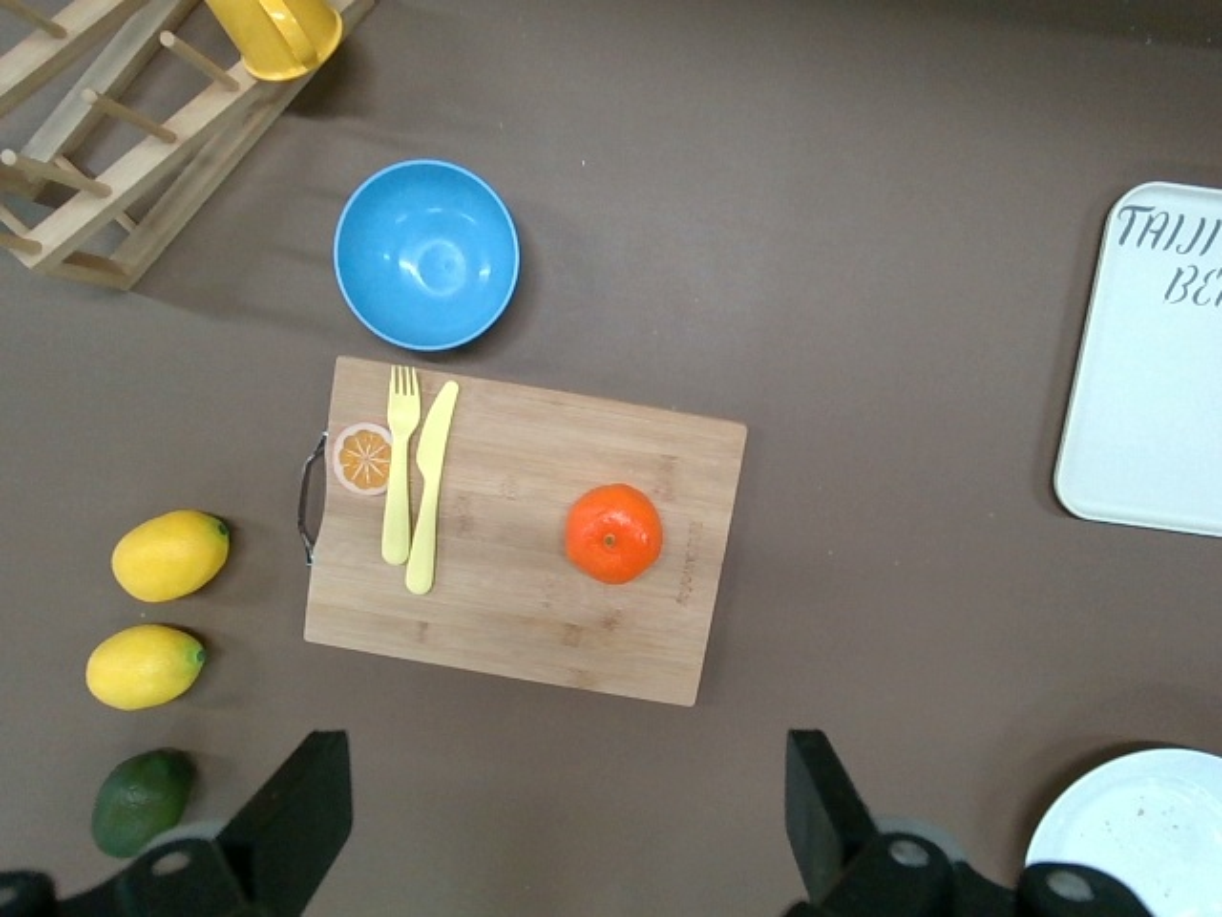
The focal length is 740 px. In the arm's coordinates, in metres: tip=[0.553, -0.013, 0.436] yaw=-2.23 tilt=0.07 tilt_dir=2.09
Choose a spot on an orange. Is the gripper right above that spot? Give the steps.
Orange: at (613, 533)
Where the gripper would land: (619, 462)
Offset right in the image ≈ -0.003 m
Offset up in the image ≈ -0.044 m
Image right, in the arm's axes = (cos(yaw), sin(yaw)) = (cos(-2.23), sin(-2.23)) = (-0.612, -0.790)
Image up, in the arm's axes = (-sin(yaw), cos(yaw)) = (0.790, -0.612)
Move = offset right × image right + offset up × image up = -0.003 × (-0.612, -0.790) + (-0.044) × (0.790, -0.612) = (-0.033, 0.029) m
Goal = tip + move = (0.553, -0.013) + (-0.033, 0.029) = (0.520, 0.016) m
Length of the move = √((-0.033)² + 0.029²) = 0.044 m
Lined up (within 0.02 m)? 0.044 ≥ 0.02, so no
